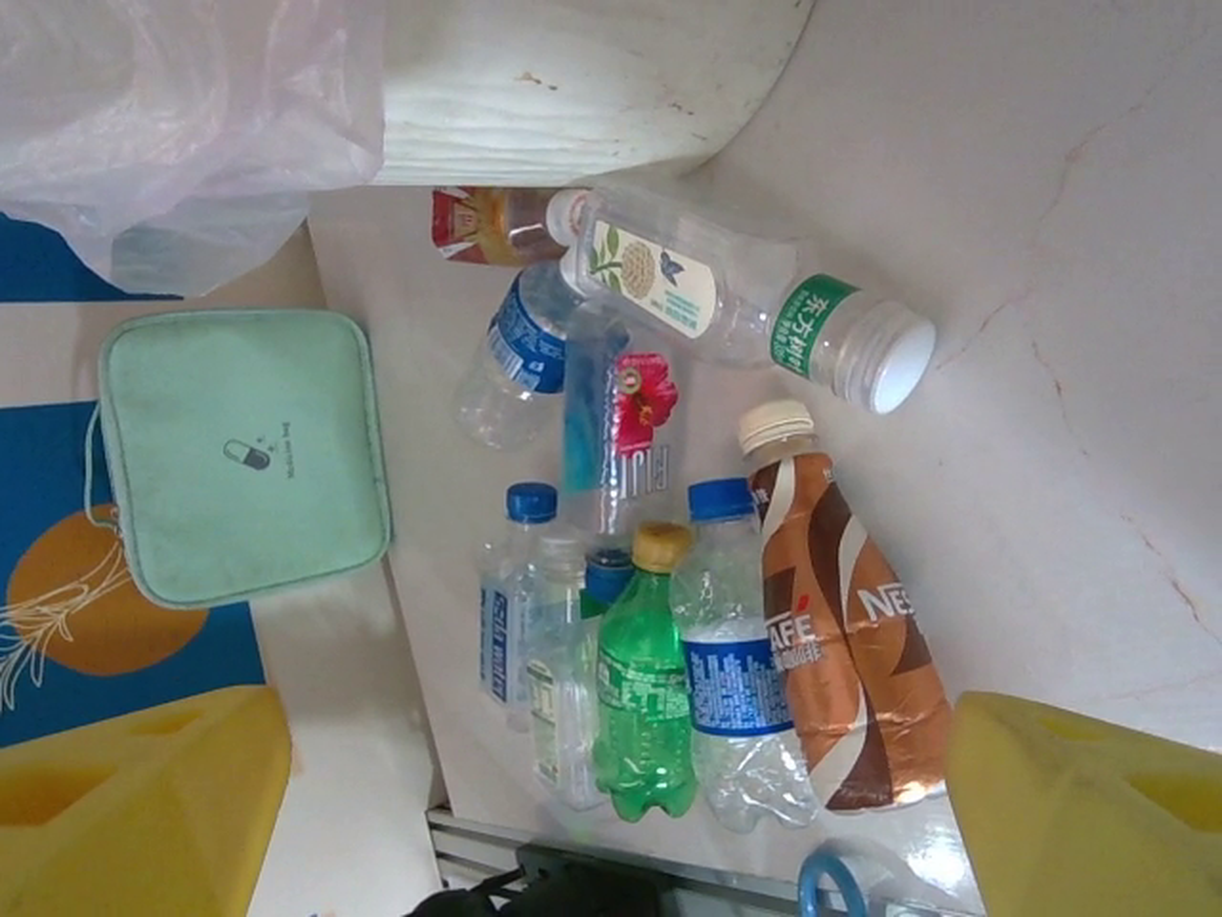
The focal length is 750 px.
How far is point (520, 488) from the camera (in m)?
0.48
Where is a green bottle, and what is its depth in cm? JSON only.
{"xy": [642, 749], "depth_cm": 38.3}
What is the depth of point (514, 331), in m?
0.41
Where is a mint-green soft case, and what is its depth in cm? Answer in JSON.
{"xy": [239, 415], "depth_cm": 66.5}
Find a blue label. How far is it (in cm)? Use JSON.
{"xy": [732, 677], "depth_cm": 32.3}
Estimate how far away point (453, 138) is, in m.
0.28
